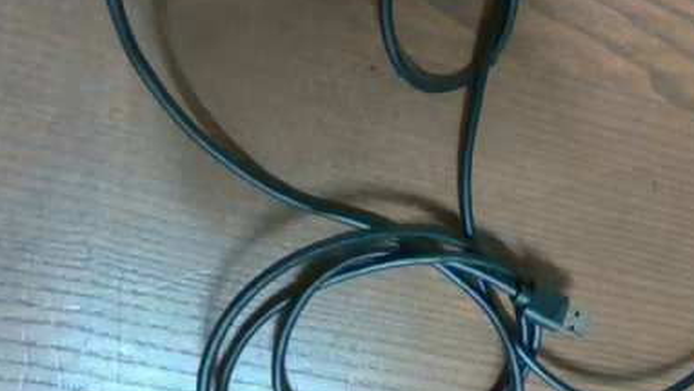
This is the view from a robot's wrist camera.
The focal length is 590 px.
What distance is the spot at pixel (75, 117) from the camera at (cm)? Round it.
Roughly 21cm.
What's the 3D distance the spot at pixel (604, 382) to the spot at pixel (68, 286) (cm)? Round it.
Roughly 22cm.
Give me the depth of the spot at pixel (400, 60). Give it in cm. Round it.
Roughly 22cm.
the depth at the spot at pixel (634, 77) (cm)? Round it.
Roughly 24cm.
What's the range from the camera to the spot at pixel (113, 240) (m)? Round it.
Roughly 0.21m.
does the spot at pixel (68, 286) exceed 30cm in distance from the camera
No.
